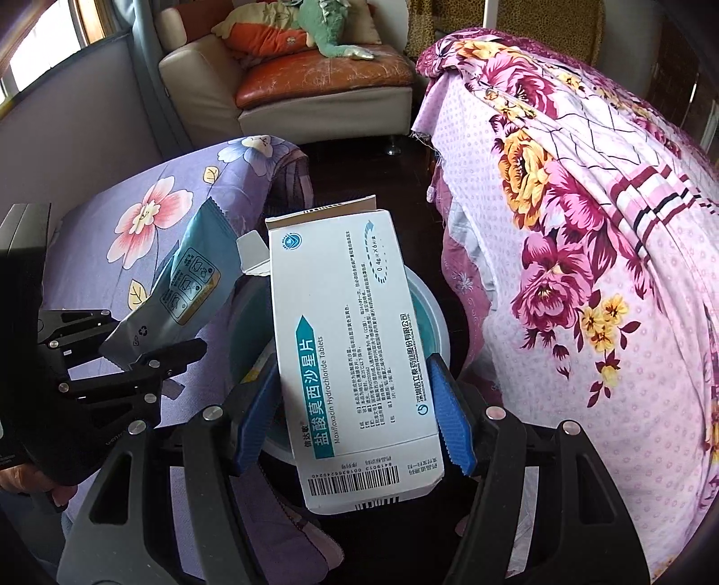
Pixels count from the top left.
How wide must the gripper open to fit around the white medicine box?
59mm
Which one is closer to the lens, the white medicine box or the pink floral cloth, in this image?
the white medicine box
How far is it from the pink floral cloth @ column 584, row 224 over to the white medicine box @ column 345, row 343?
242mm
